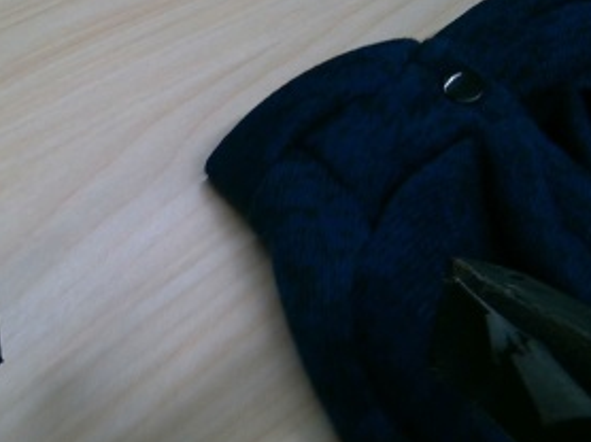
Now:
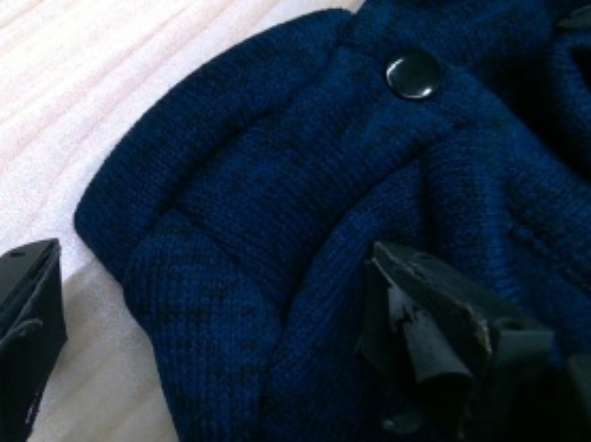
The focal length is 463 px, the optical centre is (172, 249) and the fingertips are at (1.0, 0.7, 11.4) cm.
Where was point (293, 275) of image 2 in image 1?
[379, 201]
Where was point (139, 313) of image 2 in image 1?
[264, 218]
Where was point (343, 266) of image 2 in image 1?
[416, 205]
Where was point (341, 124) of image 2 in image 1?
[412, 108]
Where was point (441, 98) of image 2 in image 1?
[483, 104]
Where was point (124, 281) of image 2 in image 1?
[253, 197]
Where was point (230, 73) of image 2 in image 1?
[338, 69]
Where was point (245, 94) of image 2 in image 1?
[349, 82]
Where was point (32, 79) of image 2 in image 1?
[167, 74]
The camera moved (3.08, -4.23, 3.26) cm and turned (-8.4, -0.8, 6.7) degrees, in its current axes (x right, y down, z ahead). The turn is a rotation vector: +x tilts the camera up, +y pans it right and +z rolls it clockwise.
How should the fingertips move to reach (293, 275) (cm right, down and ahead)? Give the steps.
Match in image 1: (379, 201)
Lens distortion: small
With the camera's turn undone = (379, 201) rotated by (8.4, 0.8, -6.7) degrees = (382, 105)
Shift in y = 105 - 275 = -170 px
Pixels from centre = 105 - 249 = -144 px
Depth = (focal length × move down - pixels from centre × move ahead) / shift = (463 × (-4.23) - (-144) × 3.26) / (-170) = (-1958.49 - (-469.44)) / (-170) = -1489.05 / (-170) = 8.8 cm
Right of the camera = (x - centre x) × depth / focal length = (293 - 172) × 8.8 / 463 = 2.3 cm
Down from the camera = (y - centre y) × depth / focal length = (275 - 249) × 8.8 / 463 = 0.5 cm
From the fingertips = (right, down, depth) - fingertips = (2.3, 0.5, 8.8) - (1.0, 0.7, 11.4) = (1.3, -0.2, -2.6) cm
Is that point where the fingertips would close? maybe
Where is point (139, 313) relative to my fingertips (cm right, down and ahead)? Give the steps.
Match in image 1: (264, 218)
Lens distortion: small
With the camera's turn undone = (264, 218) rotated by (8.4, 0.8, -6.7) degrees = (265, 137)
Shift in y = 137 - 313 = -176 px
Pixels from centre = 137 - 249 = -112 px
Depth = (focal length × move down - pixels from centre × move ahead) / shift = (463 × (-4.23) - (-112) × 3.26) / (-176) = (-1958.49 - (-365.12)) / (-176) = -1593.37 / (-176) = 9.1 cm
Right of the camera = (x - centre x) × depth / focal length = (139 - 172) × 9.1 / 463 = -0.6 cm
Down from the camera = (y - centre y) × depth / focal length = (313 - 249) × 9.1 / 463 = 1.3 cm
From the fingertips = (right, down, depth) - fingertips = (-0.6, 1.3, 9.1) - (1.0, 0.7, 11.4) = (-1.6, 0.6, -2.3) cm
Is that point where the fingertips would close? yes
